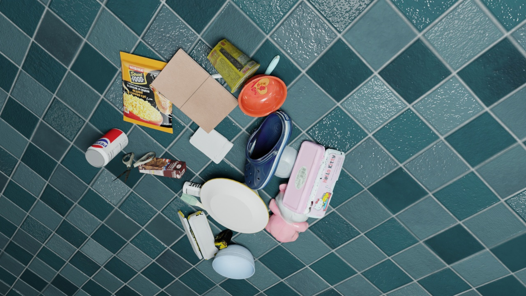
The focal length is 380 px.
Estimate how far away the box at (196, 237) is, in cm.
134.4
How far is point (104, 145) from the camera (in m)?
1.13
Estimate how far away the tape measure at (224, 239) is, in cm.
130.6
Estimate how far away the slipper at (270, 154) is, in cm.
103.8
